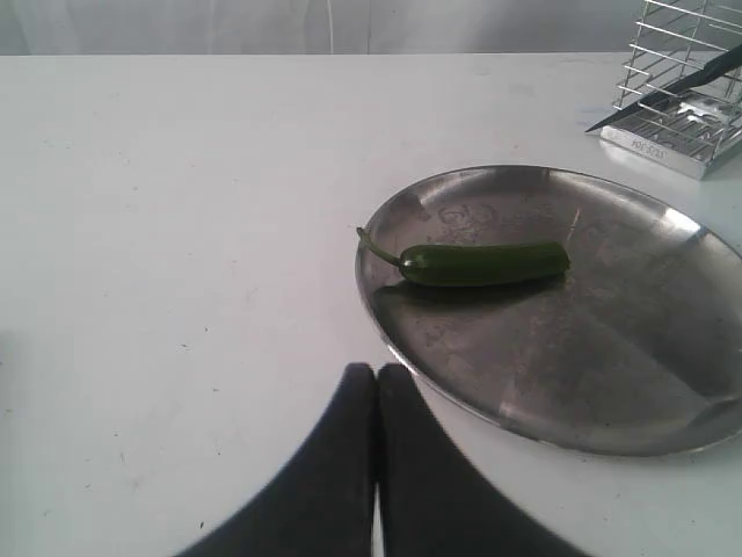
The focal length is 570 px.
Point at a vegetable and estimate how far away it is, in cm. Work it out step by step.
Pixel: (486, 262)
Edge pixels: (380, 258), (568, 268)
Size in the image = sqrt((568 - 380)**2 + (268 - 258)**2) = 188 px
True size ~ 12.4 cm
Distance = focal length * true size / size in the image = 570 * 12.4 / 188 = 37.6 cm
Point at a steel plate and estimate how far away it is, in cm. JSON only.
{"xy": [603, 384], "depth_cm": 31.1}
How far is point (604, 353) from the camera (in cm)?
32.9
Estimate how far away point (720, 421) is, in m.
0.29
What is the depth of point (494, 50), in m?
0.74
